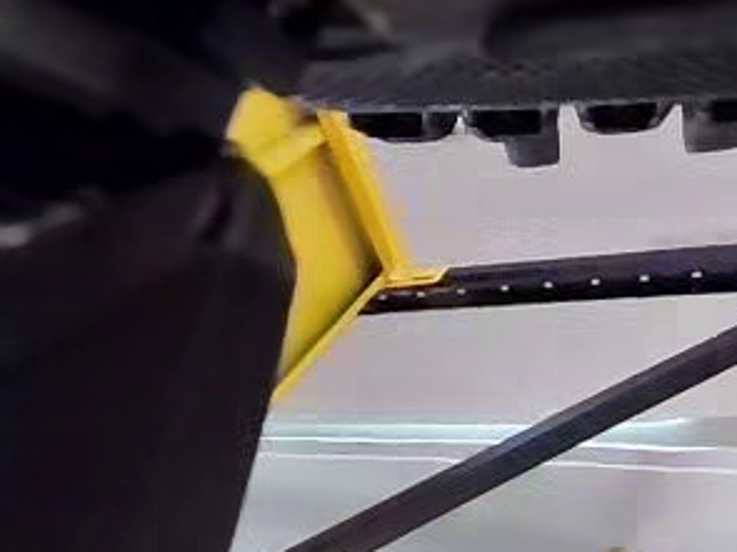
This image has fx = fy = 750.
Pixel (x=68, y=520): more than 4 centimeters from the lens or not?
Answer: Yes
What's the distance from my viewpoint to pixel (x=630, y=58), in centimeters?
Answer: Approx. 5.8 centimeters
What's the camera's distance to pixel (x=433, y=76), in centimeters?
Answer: Approx. 6.5 centimeters
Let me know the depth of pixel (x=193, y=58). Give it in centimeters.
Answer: Approx. 6.6 centimeters
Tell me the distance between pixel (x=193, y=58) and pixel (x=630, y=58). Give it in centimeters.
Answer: Approx. 3.6 centimeters
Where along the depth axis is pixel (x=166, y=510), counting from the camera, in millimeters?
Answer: Approx. 69 millimeters
